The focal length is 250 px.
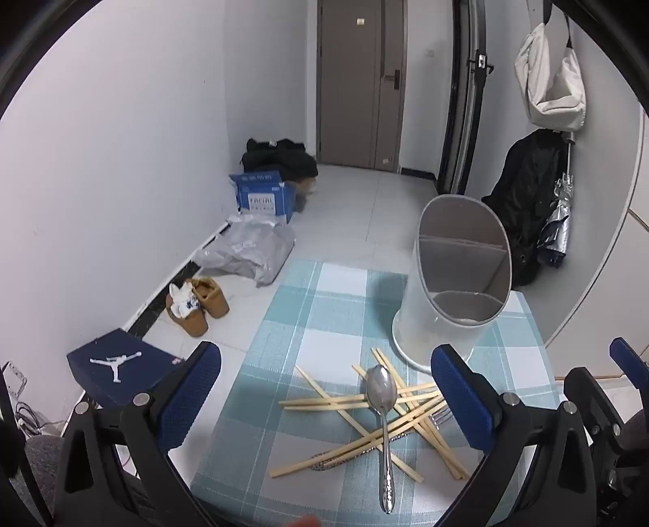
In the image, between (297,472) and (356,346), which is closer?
(297,472)

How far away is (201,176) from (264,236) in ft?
1.348

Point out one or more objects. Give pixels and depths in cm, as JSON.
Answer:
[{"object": "blue box", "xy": [264, 195], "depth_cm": 127.2}, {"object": "white utensil holder", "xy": [458, 284], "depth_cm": 25.0}, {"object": "fork", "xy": [440, 416], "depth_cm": 22.4}, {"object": "checked tablecloth", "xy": [308, 324], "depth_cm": 32.5}, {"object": "metal spoon", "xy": [383, 422], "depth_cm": 21.4}, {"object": "shoebox", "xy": [118, 365], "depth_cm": 47.0}]

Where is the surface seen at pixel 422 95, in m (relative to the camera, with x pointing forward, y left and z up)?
(1.730, -0.910, 1.677)

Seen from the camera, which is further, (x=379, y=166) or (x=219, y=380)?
(x=379, y=166)

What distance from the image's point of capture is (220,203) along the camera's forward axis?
117.0 centimetres

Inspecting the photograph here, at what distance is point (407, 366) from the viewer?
0.278 metres

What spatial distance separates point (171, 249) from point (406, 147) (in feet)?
7.296

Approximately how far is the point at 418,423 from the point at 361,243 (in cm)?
109.9

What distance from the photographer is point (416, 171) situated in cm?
223.7

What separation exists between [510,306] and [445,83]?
226.9cm

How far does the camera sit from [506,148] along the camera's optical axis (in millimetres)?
681

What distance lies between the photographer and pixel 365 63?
1.668 meters

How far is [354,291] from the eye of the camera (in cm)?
37.3

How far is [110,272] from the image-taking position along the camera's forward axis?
1.967ft

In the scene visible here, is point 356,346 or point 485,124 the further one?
point 485,124

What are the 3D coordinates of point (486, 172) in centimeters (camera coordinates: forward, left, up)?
(87.3, -72.9, 46.3)

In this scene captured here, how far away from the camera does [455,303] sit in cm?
21.5
